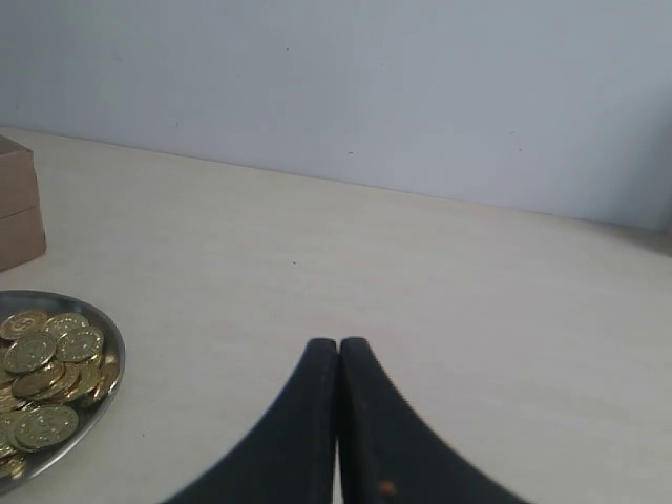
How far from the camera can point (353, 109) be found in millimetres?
635

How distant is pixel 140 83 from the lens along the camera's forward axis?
0.682m

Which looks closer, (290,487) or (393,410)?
(290,487)

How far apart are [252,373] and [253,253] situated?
16.6 cm

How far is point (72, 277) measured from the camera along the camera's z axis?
465 mm

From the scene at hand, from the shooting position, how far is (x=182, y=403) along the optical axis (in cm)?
35.5

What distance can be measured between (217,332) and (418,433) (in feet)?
1.188

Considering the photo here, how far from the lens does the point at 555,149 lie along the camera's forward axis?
608 millimetres

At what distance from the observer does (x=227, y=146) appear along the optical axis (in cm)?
70.3

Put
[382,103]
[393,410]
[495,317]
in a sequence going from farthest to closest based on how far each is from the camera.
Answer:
[382,103] → [495,317] → [393,410]

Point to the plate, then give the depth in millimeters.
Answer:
[111, 390], 342 millimeters

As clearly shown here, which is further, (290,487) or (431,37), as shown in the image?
(431,37)

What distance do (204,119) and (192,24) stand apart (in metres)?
0.117

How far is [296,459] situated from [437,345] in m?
0.376

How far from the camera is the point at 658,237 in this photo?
0.639m

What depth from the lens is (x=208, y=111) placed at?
2.236 feet

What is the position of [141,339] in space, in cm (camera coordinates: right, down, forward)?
(-15.0, 8.4, 40.5)

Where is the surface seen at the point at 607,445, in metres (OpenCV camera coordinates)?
(0.185, 0.145, 0.355)
